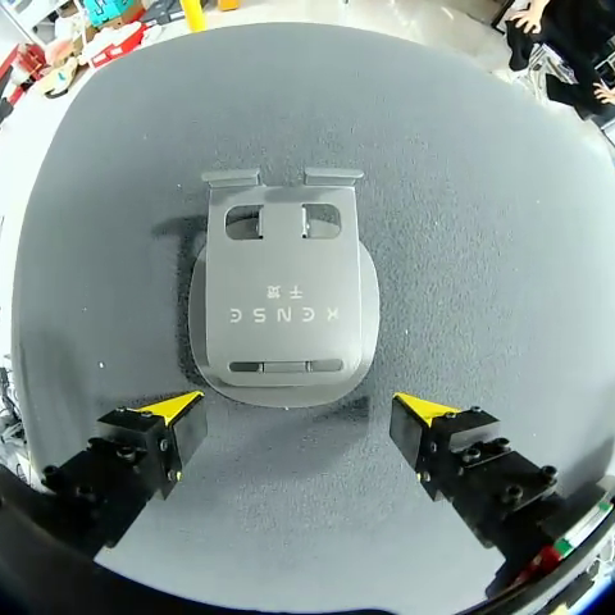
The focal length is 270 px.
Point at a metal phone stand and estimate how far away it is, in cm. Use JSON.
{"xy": [285, 263], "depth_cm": 9.9}
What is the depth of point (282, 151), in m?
0.118
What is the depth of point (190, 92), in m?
0.118
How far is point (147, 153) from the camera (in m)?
0.115
